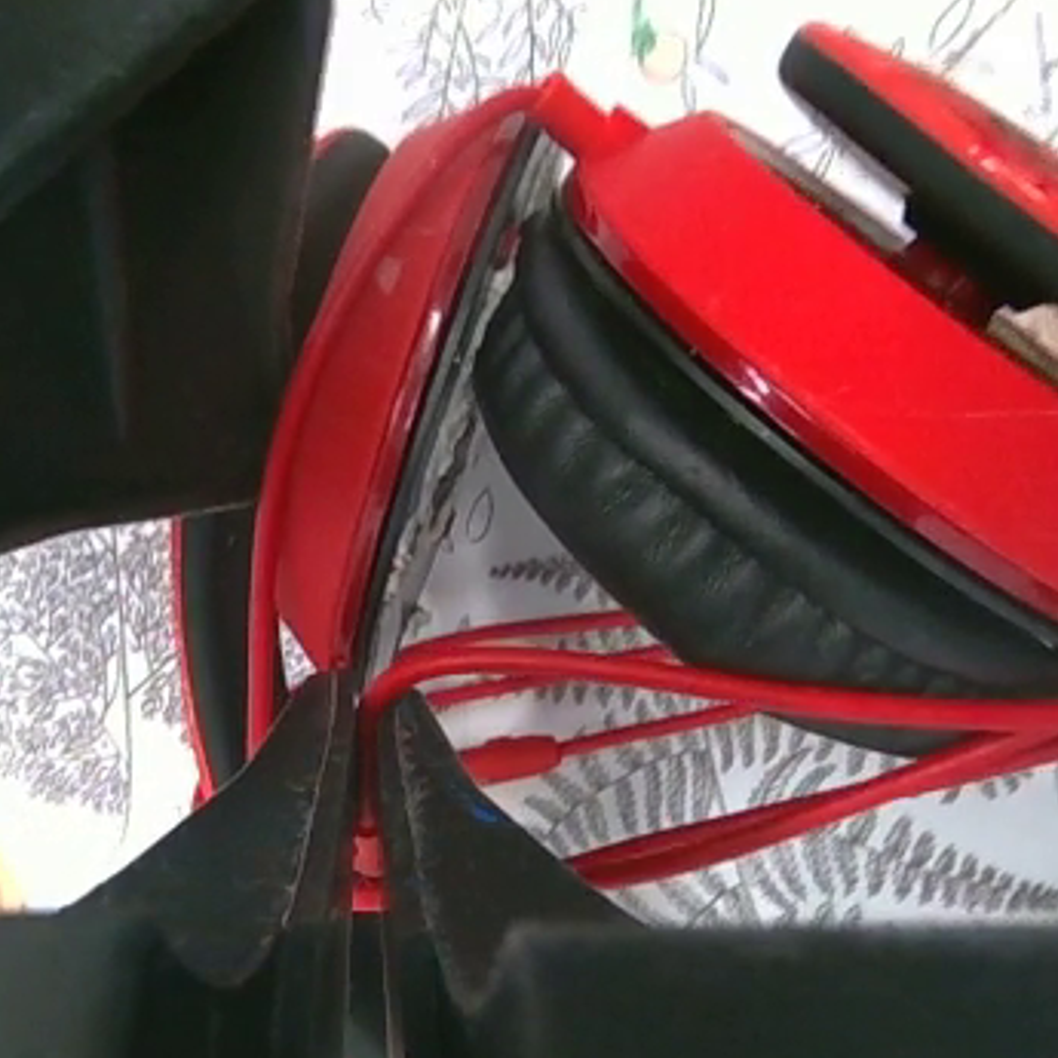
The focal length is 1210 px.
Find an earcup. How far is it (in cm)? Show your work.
Location: (746, 559)
Endpoints: (488, 329), (946, 695)
Size in the image = sqrt((946 - 488)**2 + (695 - 329)**2) = 586 px
Actual size ~ 6.2 cm
Depth = focal length * actual size / size in the image = 1210 * 6.2 / 586 = 12.8 cm
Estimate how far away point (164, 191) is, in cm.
10.7
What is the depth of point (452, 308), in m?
0.136
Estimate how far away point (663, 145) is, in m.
0.128
